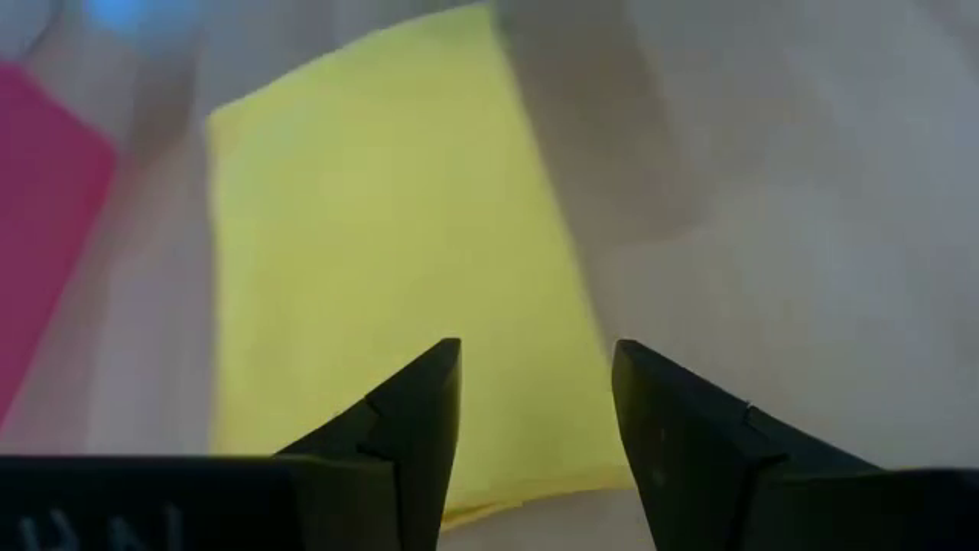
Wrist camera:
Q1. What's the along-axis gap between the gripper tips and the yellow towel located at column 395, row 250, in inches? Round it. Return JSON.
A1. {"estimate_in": 4}

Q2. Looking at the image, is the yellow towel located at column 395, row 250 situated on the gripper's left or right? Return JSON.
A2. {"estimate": "left"}

